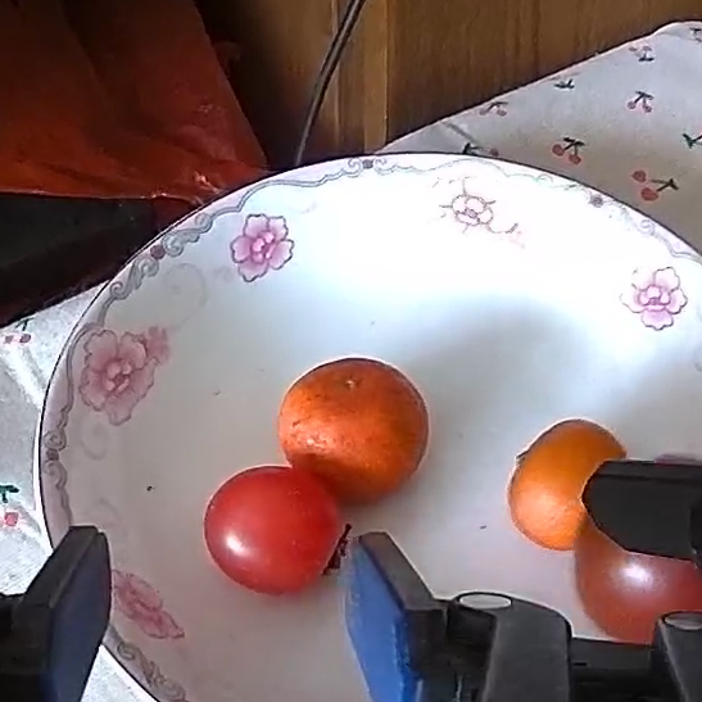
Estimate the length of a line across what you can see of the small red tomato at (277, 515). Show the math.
Actual span ~ 2.9 cm
Opposite edges: (242, 587), (301, 469)
Span in pixels = sqrt((301 - 242)**2 + (587 - 469)**2) = 132 px
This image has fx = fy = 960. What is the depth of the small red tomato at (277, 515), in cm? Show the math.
Depth = focal length * actual span / span in pixels = 960 * 2.9 / 132 = 21.1 cm
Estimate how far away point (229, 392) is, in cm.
25.4
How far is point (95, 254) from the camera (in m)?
0.366
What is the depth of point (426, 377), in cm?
25.3
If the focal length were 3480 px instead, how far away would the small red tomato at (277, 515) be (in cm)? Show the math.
Depth = focal length * actual span / span in pixels = 3480 * 2.9 / 132 = 76.5 cm
